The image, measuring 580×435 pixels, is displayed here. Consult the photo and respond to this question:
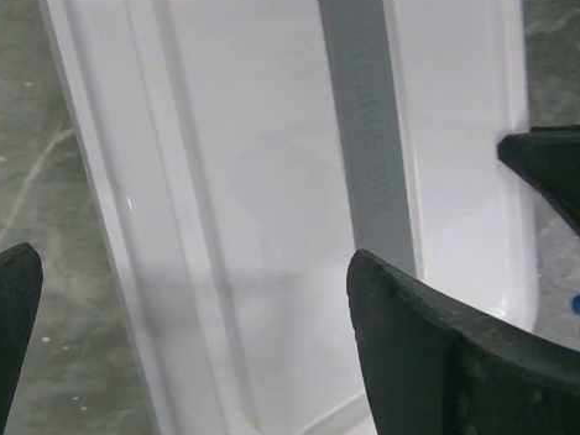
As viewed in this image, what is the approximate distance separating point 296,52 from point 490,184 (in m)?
0.122

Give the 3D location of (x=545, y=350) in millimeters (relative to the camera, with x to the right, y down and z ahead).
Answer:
(37, 19, 86)

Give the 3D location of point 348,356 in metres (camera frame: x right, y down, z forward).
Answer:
(0.024, 0.060, 0.240)

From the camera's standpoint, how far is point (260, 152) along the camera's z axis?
0.205 m

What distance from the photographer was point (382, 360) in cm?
12.2

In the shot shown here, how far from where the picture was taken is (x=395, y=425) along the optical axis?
11.4 centimetres

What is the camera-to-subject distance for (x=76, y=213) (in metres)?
0.242

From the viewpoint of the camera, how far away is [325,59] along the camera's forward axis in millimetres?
217

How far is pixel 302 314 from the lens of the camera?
22.5cm

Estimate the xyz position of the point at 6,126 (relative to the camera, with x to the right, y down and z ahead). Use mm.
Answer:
(-126, -40, 221)

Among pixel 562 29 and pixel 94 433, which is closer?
pixel 94 433

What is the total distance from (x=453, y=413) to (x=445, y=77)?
19.0 centimetres

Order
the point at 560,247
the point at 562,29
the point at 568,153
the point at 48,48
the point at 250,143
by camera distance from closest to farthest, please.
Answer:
the point at 250,143, the point at 48,48, the point at 568,153, the point at 562,29, the point at 560,247

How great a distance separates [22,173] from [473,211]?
212 mm

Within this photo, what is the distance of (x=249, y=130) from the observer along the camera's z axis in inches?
7.91

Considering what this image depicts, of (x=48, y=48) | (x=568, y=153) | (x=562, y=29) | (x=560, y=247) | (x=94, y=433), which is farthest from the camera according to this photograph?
(x=560, y=247)

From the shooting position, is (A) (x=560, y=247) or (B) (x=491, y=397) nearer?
(B) (x=491, y=397)

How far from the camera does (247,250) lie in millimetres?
207

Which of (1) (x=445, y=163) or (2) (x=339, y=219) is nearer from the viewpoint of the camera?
(2) (x=339, y=219)

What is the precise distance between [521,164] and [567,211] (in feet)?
0.091

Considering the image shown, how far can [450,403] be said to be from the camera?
0.294 feet

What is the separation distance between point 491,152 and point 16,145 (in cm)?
22.2

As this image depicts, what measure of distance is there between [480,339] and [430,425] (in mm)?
19
